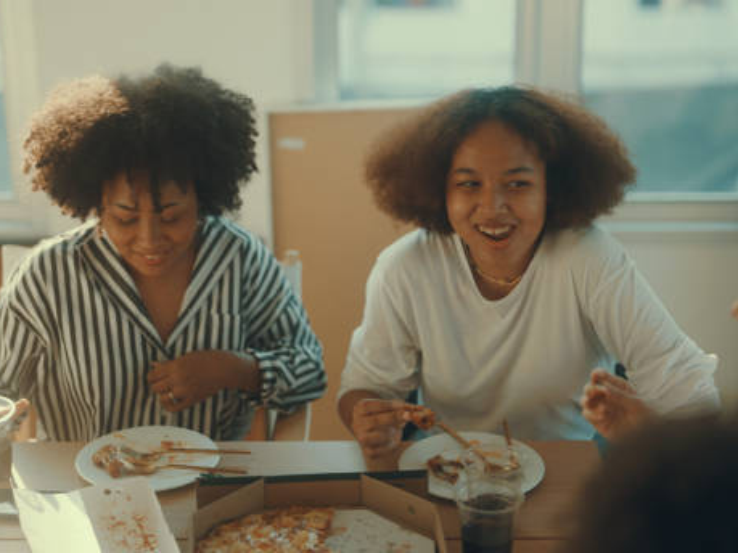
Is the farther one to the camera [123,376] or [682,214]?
[682,214]

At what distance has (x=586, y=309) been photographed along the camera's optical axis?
185 cm

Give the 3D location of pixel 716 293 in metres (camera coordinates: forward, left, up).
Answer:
(2.97, -1.06, -0.05)

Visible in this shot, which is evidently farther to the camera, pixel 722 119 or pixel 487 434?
pixel 722 119

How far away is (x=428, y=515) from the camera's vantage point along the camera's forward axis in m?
1.28

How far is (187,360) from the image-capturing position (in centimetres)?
173

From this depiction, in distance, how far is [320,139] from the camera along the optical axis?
9.09ft

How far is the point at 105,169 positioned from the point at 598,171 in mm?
946

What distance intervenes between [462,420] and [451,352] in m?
0.14

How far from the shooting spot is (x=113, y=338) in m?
1.78

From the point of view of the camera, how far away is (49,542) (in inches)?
50.0

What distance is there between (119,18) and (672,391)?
191cm

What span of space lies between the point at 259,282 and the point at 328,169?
933 mm

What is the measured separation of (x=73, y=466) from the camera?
1.53 m

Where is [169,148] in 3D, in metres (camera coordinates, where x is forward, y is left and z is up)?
(1.72, 0.36, 0.23)

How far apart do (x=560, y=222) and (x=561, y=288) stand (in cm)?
14

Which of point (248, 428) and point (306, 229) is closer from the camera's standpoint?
point (248, 428)

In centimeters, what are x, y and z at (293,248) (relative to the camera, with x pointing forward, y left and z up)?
(284, 22, 8)

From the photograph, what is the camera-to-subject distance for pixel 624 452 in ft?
1.93

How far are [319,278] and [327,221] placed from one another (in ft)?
0.57

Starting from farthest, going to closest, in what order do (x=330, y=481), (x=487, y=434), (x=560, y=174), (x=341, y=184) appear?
1. (x=341, y=184)
2. (x=560, y=174)
3. (x=487, y=434)
4. (x=330, y=481)

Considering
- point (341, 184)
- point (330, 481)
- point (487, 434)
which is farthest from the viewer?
point (341, 184)

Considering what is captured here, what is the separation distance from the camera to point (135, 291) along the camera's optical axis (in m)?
1.79
